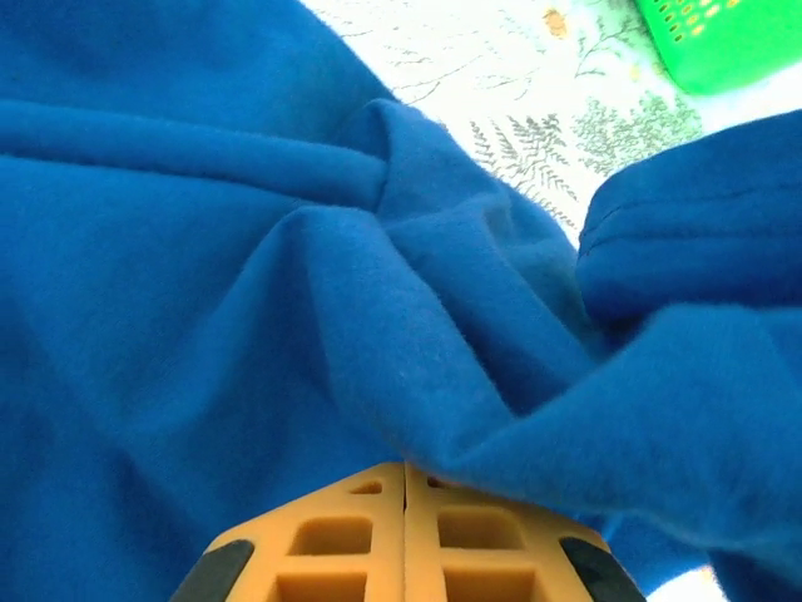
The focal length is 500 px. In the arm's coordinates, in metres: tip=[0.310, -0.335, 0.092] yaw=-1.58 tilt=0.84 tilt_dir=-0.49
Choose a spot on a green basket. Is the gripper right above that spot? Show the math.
Green basket: at (717, 44)
Where the gripper would land: (405, 485)
Error right in the image ≈ 0.244 m
Error up in the image ≈ 0.239 m
Image right, in the arm's axes = (cos(yaw), sin(yaw)) = (cos(-1.58), sin(-1.58)) = (-0.009, -1.000)
Image up, in the arm's axes = (-sin(yaw), cos(yaw)) = (1.000, -0.009)
Move = error right × image right + error up × image up = 0.244 × (-0.009, -1.000) + 0.239 × (1.000, -0.009) = (0.237, -0.246) m
New position = tip + move = (0.310, -0.335) + (0.237, -0.246) = (0.547, -0.581) m
Distance to move = √(0.237² + (-0.246)²) = 0.342 m
Lined up (within 0.02 m)? 0.342 ≥ 0.02, so no
